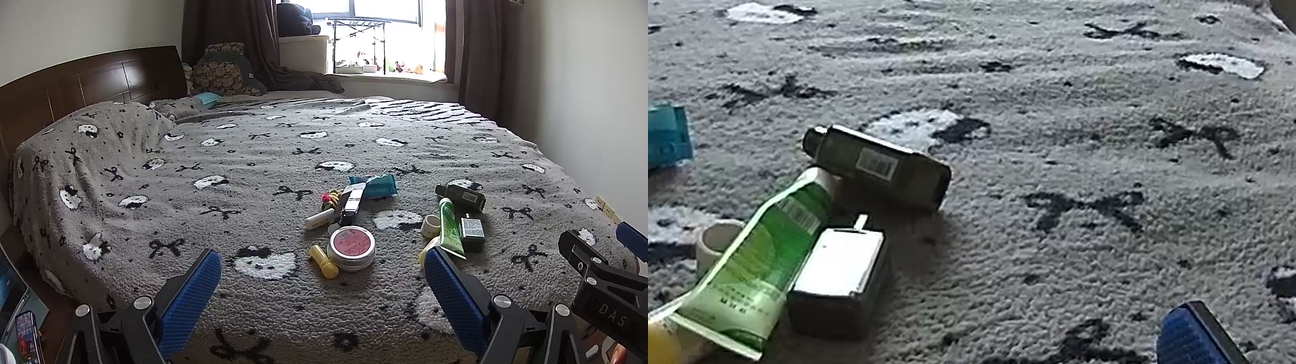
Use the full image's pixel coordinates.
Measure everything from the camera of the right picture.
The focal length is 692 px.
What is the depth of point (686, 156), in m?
0.487
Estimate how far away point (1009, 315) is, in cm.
34.5
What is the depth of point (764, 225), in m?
0.380
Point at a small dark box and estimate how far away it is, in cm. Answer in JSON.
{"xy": [837, 279], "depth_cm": 33.9}
